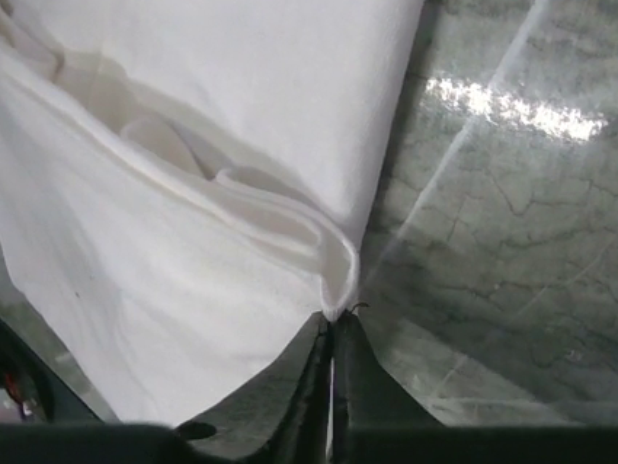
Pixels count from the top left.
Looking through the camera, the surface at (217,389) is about 21.9 cm away.
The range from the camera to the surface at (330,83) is 12.8 cm.
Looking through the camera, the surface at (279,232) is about 15.2 cm away.
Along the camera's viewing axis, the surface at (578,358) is 12.0 cm out.
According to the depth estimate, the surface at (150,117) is 18.0 cm from the camera.
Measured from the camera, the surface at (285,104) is 14.1 cm away.
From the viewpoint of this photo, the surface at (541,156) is 11.0 cm away.
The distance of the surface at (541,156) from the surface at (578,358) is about 4.6 cm.
